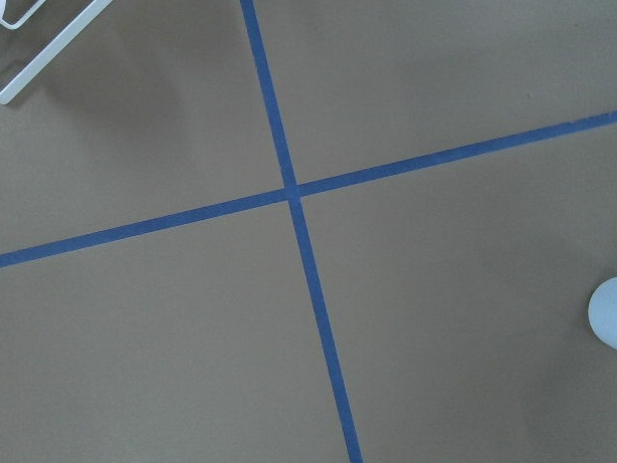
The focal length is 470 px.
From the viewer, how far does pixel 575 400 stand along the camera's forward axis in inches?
14.75

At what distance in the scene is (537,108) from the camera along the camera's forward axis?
379mm

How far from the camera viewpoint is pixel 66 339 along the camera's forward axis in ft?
1.202

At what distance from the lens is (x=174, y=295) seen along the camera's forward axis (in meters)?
0.369

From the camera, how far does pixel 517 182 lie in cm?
37.7

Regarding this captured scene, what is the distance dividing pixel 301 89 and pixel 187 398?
0.856 feet

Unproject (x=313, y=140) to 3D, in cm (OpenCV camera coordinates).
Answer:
(0.4, -7.3, 37.4)

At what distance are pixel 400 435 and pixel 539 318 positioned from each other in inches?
5.74

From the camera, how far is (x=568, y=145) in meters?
0.379

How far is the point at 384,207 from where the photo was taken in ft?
1.228

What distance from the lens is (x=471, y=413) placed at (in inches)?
14.66

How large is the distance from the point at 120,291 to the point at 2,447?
6.03 inches

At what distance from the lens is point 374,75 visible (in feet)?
1.235

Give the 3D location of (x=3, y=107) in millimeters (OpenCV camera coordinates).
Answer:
(-240, -98, 369)

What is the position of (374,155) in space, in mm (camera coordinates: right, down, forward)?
(53, -61, 375)

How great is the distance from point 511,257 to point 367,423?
0.177m

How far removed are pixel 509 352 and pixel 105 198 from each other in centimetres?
34.5

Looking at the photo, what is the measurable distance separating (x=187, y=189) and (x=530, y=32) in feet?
1.000
